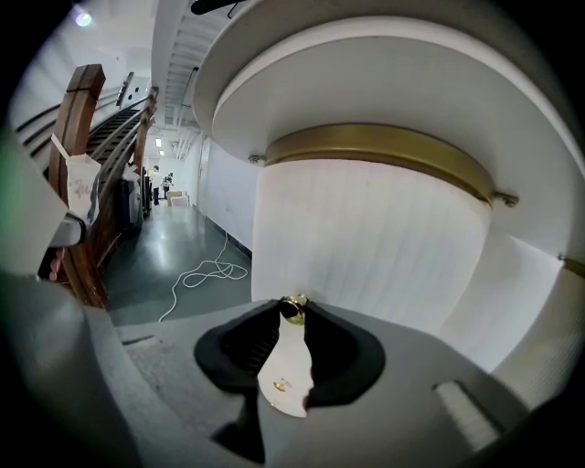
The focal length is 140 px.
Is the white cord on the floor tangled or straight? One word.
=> Tangled
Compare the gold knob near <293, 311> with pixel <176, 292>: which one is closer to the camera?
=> the gold knob near <293, 311>
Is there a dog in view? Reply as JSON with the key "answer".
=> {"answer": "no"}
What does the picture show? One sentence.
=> A black-fingered gripper is in front of a curved white piece with gold trim, with a hallway, a staircase and a white cord on the floor to the left.
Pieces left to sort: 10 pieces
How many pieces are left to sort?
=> 10 pieces
